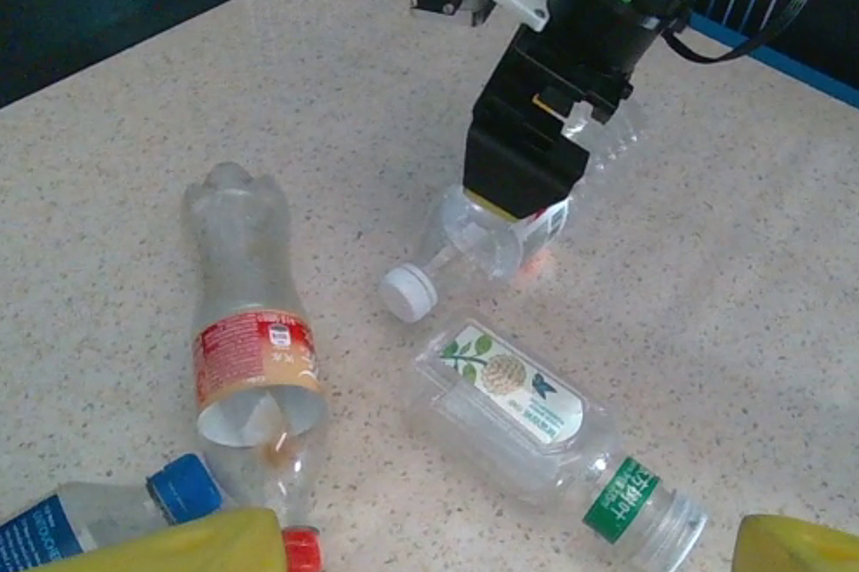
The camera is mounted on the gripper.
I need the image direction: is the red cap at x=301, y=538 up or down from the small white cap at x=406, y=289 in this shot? Down.
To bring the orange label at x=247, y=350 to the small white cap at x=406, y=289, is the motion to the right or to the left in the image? Right.
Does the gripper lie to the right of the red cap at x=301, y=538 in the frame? Yes.
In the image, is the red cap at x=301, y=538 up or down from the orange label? Down.
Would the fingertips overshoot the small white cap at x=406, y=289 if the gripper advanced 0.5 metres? Yes.
